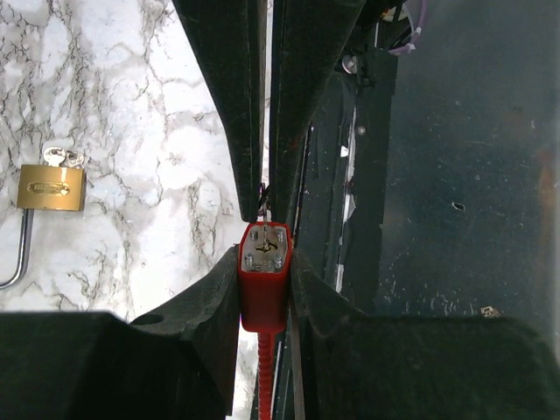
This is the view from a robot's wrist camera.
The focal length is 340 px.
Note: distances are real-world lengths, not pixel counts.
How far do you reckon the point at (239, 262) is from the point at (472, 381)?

About 10 cm

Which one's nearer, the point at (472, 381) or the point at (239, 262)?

The point at (472, 381)

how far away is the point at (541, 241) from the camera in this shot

About 58 cm

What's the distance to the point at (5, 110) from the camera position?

About 36 cm

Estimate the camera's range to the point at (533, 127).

About 61 cm

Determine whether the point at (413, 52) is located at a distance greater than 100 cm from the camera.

No

